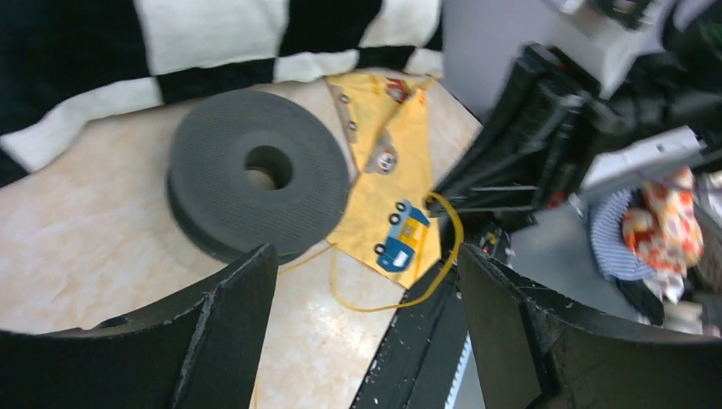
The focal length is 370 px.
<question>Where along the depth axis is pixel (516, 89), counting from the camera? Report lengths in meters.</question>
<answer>Looks like 0.227 meters.</answer>
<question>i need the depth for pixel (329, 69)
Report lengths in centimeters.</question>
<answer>Estimated at 54.4 centimeters.</answer>
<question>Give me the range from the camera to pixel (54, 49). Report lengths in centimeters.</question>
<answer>Roughly 30.1 centimeters from the viewpoint.</answer>
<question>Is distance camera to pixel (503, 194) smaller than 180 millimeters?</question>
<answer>no</answer>
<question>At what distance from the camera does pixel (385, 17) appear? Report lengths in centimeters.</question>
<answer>Depth: 52.5 centimeters.</answer>
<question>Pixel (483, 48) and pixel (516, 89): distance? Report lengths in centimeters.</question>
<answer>56.0 centimeters</answer>
